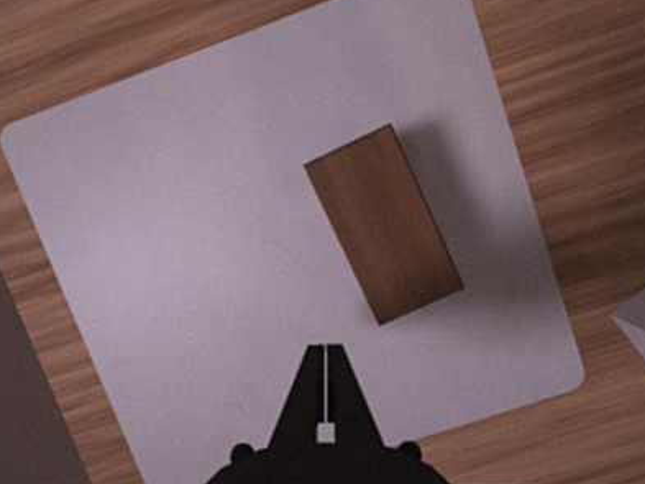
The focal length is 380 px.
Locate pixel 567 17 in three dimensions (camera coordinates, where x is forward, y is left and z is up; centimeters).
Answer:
(17.9, -12.0, 11.1)

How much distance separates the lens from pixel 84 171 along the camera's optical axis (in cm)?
19.8

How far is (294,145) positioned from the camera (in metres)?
0.192

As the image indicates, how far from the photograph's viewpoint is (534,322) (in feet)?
0.658

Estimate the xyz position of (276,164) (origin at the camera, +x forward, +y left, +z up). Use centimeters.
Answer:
(19.4, 2.4, 4.0)

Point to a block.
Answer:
(384,225)

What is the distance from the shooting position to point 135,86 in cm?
19.1

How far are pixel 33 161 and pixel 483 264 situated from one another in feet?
0.797

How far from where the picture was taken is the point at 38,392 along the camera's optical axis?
0.554 metres

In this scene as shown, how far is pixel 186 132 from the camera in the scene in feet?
0.634

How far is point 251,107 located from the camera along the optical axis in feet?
0.624

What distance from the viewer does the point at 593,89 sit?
18.3cm

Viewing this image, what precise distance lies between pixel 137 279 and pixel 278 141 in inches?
4.19
